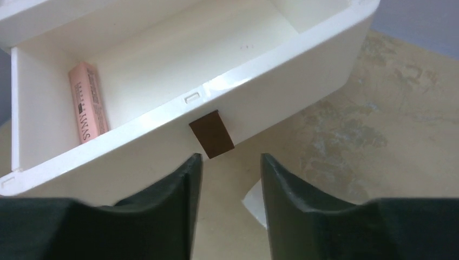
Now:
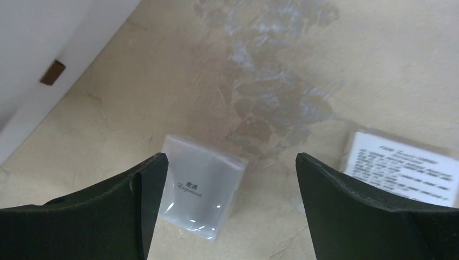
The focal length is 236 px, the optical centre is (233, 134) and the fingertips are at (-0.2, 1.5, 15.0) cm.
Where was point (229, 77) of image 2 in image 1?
[308, 154]
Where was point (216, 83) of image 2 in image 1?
[299, 154]
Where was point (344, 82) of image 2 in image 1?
[379, 184]
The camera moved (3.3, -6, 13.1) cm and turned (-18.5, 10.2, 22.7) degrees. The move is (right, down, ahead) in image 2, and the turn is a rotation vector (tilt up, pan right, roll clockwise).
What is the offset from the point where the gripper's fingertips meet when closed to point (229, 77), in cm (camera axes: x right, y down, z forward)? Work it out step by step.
Match in image 1: (308, 154)
Lens distortion: small
With the camera's turn undone = (308, 154) rotated by (18.5, -10.2, -22.7) degrees = (253, 56)
Parallax in x = 253 - 229 = 24 px
Pixels from centre = 253 - 233 = 20 px
Depth = (focal length * move right - pixels from centre * move ahead) / parallax = (236 * 3.3 - 20 * 13.1) / 24 = (778.8 - 262) / 24 = 516.8 / 24 = 21.5 cm
Right of the camera = (x - centre x) * depth / focal length = (229 - 233) * 21.5 / 236 = -0.4 cm
Down from the camera = (y - centre y) * depth / focal length = (77 - 134) * 21.5 / 236 = -5.2 cm
Offset = (right, down, depth) - fingertips = (-0.4, -5.2, 21.5) - (-0.2, 1.5, 15.0) = (-0.2, -6.7, 6.5) cm
Between the fingers? no
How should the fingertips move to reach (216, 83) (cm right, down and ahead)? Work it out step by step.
Match in image 1: (299, 154)
Lens distortion: small
With the camera's turn undone = (299, 154) rotated by (18.5, -10.2, -22.7) degrees = (245, 60)
Parallax in x = 245 - 216 = 29 px
Pixels from centre = 245 - 233 = 12 px
Depth = (focal length * move right - pixels from centre * move ahead) / parallax = (236 * 3.3 - 12 * 13.1) / 29 = (778.8 - 157.2) / 29 = 621.6 / 29 = 21.4 cm
Right of the camera = (x - centre x) * depth / focal length = (216 - 233) * 21.4 / 236 = -1.5 cm
Down from the camera = (y - centre y) * depth / focal length = (83 - 134) * 21.4 / 236 = -4.6 cm
Offset = (right, down, depth) - fingertips = (-1.5, -4.6, 21.4) - (-0.2, 1.5, 15.0) = (-1.3, -6.1, 6.4) cm
Between the fingers? no
